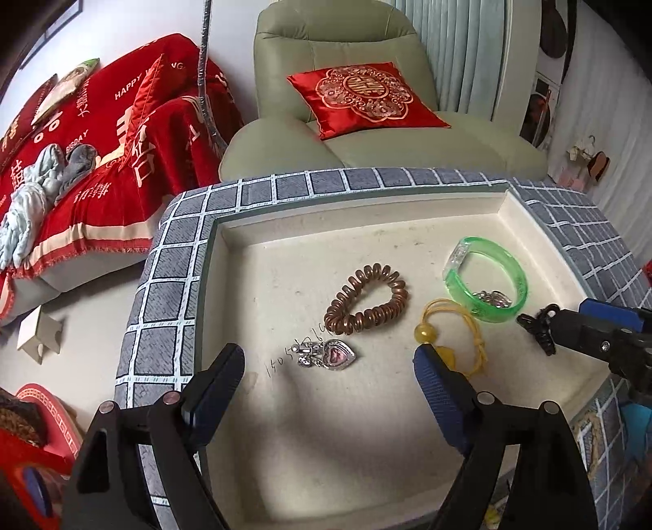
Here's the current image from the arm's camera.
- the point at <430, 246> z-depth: 7.7 inches
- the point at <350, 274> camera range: 7.1 inches
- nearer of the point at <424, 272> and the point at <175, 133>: the point at <424, 272>
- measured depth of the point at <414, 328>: 6.0 inches
